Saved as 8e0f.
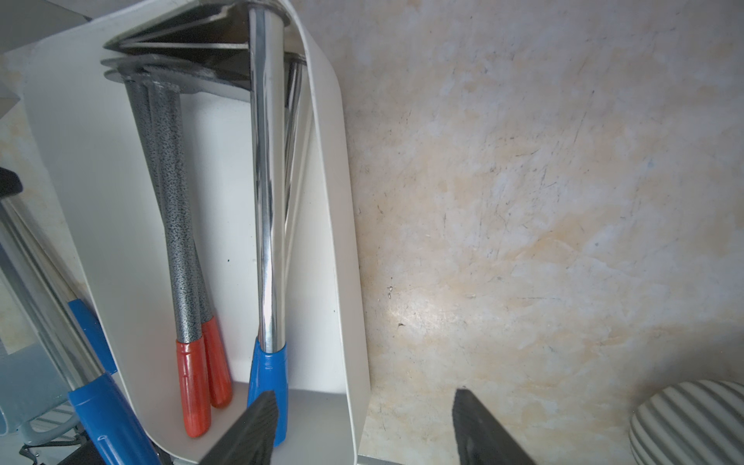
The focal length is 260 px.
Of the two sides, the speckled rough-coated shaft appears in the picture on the left.
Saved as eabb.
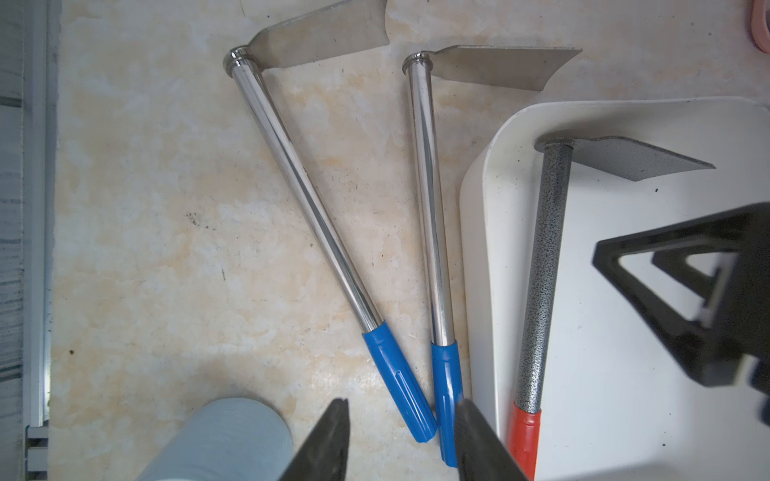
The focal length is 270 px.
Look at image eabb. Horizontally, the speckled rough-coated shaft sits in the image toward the right.
